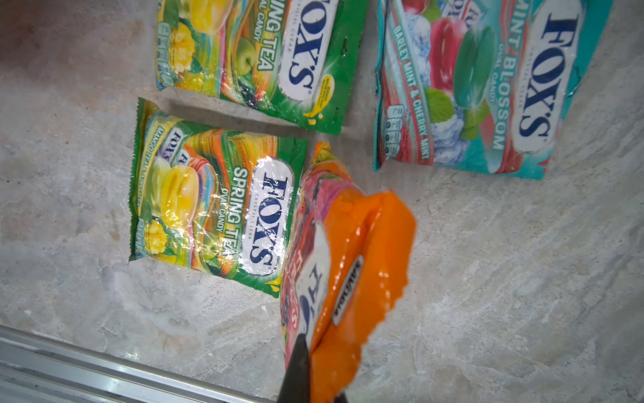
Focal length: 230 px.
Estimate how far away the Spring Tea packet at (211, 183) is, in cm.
19.1
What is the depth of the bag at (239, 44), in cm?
17.5
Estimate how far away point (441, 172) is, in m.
0.203
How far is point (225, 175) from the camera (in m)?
0.186
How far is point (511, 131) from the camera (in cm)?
17.2
